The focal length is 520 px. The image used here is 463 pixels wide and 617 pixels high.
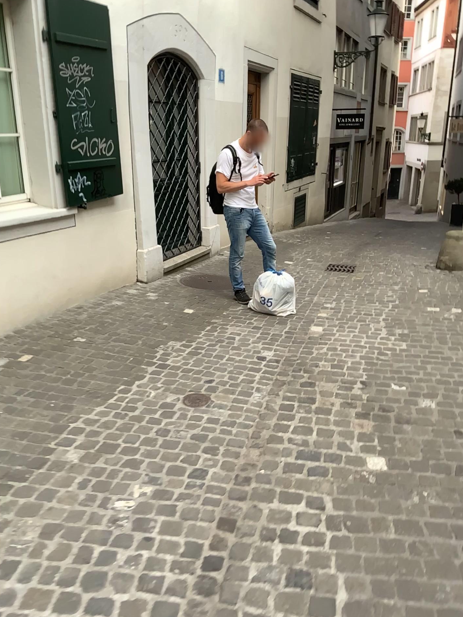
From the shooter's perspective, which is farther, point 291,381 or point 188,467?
point 291,381

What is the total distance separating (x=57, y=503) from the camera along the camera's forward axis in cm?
226

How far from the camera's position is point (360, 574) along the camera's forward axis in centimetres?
188

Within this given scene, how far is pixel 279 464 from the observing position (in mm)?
2552

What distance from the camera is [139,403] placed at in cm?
312

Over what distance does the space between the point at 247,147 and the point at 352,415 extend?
2.89 m

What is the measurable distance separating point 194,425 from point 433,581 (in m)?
1.44

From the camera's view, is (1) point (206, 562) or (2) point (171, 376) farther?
(2) point (171, 376)

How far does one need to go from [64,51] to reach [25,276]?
1903mm

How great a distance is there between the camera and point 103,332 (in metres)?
4.23

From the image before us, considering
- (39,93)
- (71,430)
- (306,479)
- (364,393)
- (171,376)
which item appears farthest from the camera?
(39,93)

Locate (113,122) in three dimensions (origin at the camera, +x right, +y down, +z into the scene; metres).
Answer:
(-1.08, -1.70, 4.77)

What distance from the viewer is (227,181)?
481 cm

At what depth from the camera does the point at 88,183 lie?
4.71 metres

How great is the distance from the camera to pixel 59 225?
178 inches

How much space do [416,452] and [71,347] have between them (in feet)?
8.32

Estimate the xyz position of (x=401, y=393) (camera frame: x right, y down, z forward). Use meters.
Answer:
(1.05, 0.53, 3.23)

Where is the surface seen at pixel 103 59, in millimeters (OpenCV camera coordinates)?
(-1123, -2186, 4570)

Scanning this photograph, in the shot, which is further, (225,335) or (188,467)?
(225,335)

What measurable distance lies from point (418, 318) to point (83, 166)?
128 inches

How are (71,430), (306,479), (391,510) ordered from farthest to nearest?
(71,430) → (306,479) → (391,510)

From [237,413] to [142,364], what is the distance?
3.08 feet

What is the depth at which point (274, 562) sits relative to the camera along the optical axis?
1.96 m
